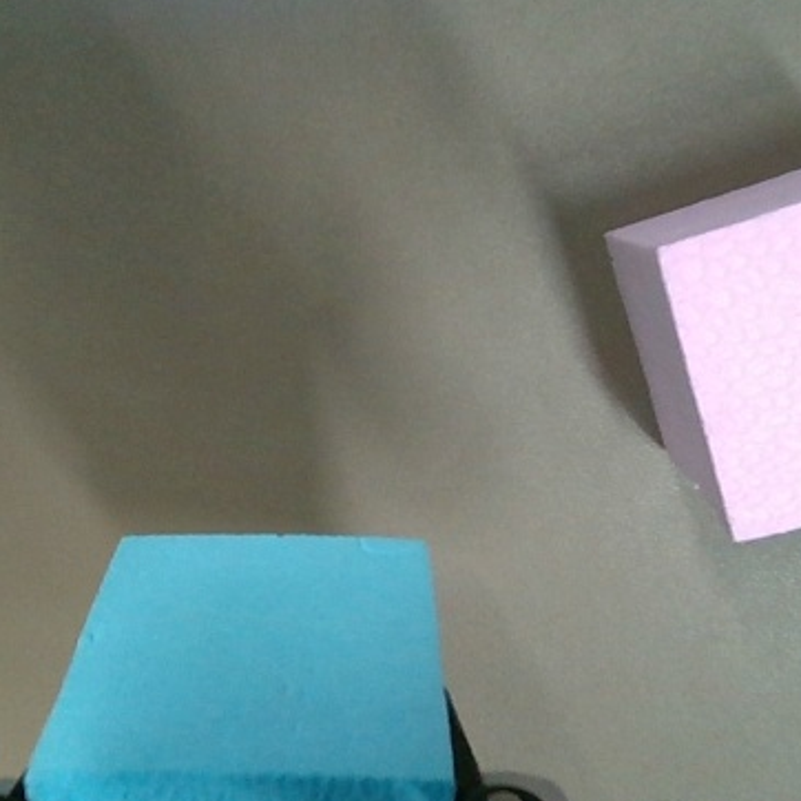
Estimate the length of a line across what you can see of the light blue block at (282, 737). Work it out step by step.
Real size ≈ 5.6 cm
Endpoints: (40, 737), (448, 737)
Size in pixels = 448 - 40 = 408 px
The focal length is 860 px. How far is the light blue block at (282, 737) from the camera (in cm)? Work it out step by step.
Depth = focal length × real size / size in pixels = 860 × 5.6 / 408 = 11.8 cm
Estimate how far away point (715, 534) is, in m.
0.23
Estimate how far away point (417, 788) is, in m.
0.11
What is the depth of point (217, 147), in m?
0.22
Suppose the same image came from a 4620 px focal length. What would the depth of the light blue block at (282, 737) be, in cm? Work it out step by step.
Depth = focal length × real size / size in pixels = 4620 × 5.6 / 408 = 63.4 cm
